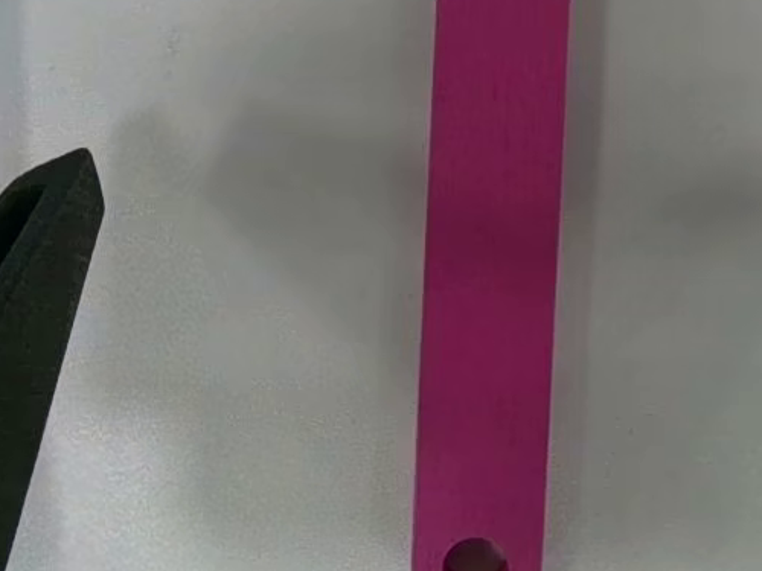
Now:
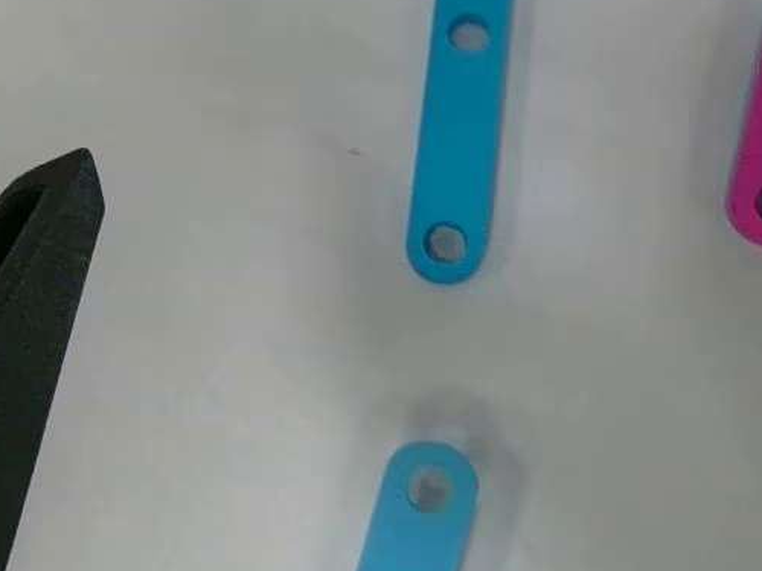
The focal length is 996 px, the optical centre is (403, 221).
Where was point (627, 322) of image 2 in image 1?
out of view
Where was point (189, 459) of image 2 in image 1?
out of view
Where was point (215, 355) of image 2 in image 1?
out of view
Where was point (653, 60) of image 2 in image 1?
out of view
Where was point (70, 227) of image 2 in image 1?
on the gripper
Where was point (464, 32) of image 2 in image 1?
out of view
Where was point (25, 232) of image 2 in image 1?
on the gripper
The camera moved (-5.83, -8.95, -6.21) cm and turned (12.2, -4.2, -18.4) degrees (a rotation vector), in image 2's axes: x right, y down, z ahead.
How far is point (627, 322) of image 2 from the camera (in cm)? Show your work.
In image 1: out of view, so can't triangulate
Estimated depth ≈ 22.2 cm
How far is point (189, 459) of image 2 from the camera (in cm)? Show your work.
In image 1: out of view, so can't triangulate
Estimated depth ≈ 22.6 cm
